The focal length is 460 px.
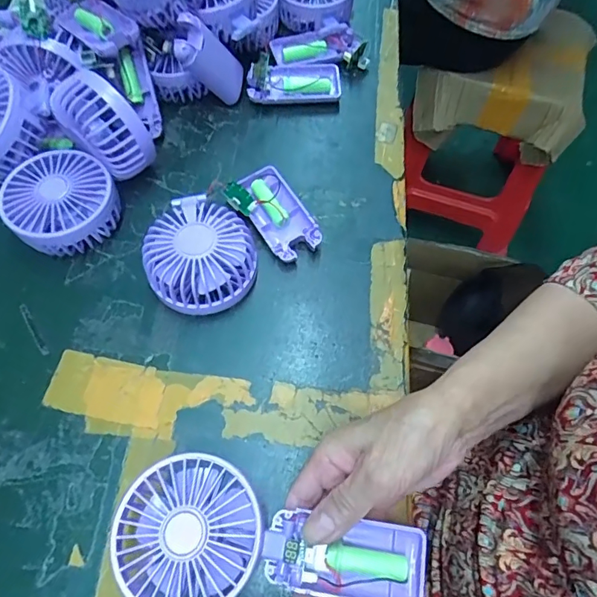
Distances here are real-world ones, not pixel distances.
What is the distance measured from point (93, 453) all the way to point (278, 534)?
146mm

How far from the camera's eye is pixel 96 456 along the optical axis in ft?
1.076

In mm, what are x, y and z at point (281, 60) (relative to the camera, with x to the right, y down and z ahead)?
(-18, -254, 490)

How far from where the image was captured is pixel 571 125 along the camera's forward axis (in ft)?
2.893

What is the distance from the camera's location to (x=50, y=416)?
0.340 metres

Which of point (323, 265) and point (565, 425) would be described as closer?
point (565, 425)

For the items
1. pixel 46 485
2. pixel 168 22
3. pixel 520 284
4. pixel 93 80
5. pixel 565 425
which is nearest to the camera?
pixel 565 425

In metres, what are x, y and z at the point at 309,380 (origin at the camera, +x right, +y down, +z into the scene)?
(0.009, 0.063, 0.351)

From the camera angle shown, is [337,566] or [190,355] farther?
[190,355]

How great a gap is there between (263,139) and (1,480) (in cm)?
35.8

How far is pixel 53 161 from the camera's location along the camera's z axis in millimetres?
393

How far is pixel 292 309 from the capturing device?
1.242 ft

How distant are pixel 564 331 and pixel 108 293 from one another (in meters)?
0.346

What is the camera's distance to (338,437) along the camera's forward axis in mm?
281

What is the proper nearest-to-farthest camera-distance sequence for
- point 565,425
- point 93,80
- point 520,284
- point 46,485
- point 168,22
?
1. point 565,425
2. point 46,485
3. point 93,80
4. point 168,22
5. point 520,284

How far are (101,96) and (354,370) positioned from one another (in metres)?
0.293

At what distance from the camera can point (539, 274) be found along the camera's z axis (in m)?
0.877

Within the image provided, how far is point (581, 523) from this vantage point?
23.8 cm

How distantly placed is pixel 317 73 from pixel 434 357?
51.0cm

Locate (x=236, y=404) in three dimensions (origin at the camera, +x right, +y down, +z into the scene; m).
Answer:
(-0.046, 0.079, 0.343)

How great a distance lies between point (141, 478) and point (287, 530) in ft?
0.309

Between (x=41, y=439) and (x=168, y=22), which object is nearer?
(x=41, y=439)

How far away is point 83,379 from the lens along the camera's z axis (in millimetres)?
350
